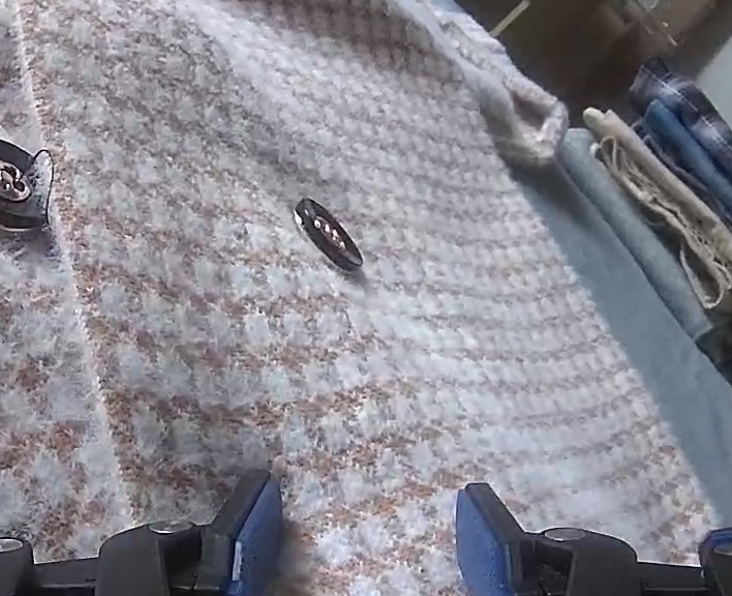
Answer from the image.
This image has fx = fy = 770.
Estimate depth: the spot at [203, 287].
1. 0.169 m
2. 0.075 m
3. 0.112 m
1
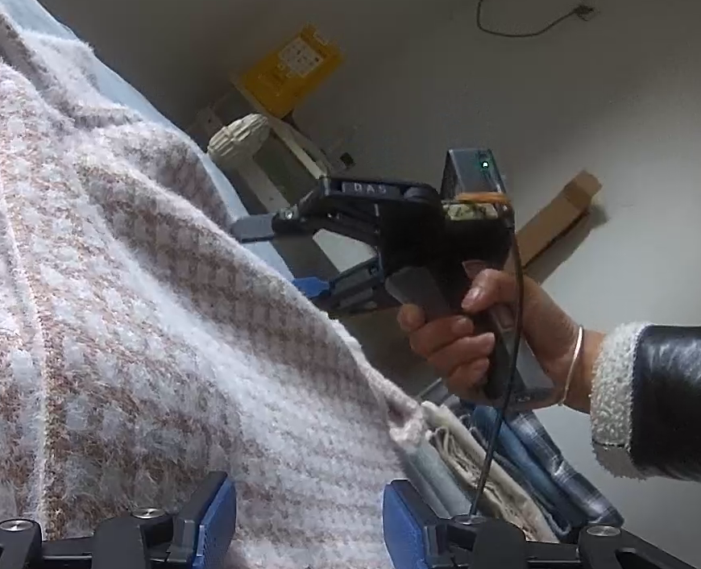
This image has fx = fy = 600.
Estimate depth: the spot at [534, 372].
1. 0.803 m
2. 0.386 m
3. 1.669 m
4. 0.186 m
2
